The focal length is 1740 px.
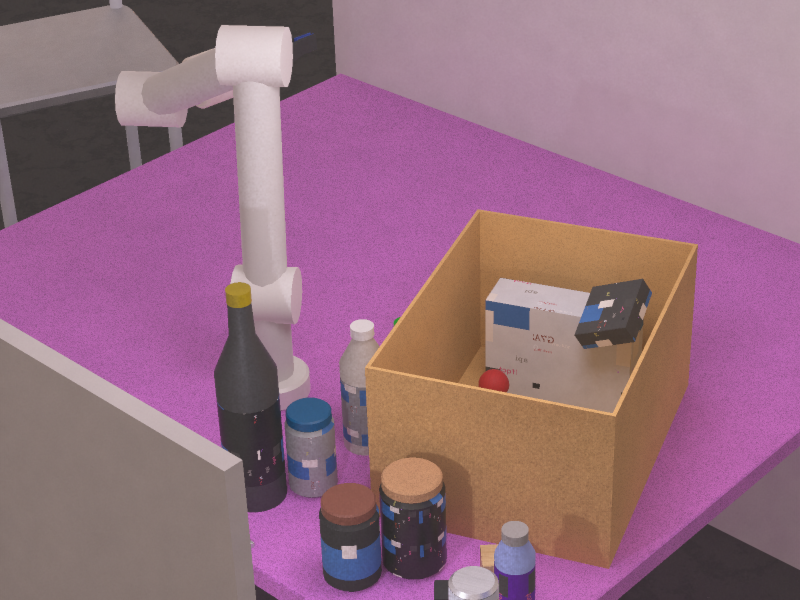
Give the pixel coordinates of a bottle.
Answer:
(515,563)

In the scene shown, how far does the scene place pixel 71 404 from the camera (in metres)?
1.537

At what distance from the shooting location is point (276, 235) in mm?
2223

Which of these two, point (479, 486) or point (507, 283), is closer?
point (479, 486)

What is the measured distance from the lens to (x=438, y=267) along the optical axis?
2204mm

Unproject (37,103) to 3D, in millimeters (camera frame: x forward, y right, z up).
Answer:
(3567, -745, 404)

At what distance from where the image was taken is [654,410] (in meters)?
2.140

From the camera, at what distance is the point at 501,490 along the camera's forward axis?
2.035m

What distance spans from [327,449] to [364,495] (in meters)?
0.160

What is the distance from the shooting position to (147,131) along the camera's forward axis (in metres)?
4.458

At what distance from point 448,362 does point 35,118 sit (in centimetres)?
252.0

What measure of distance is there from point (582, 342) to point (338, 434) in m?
0.345

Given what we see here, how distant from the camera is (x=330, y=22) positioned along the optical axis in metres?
5.030

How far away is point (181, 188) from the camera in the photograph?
2.875 m

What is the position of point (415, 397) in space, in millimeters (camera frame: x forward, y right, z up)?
(2011, 18, -113)

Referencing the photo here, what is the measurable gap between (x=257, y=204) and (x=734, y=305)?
749 mm

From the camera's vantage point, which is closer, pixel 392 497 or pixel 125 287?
pixel 392 497

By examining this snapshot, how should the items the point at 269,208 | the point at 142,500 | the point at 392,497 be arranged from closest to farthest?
the point at 142,500 < the point at 392,497 < the point at 269,208
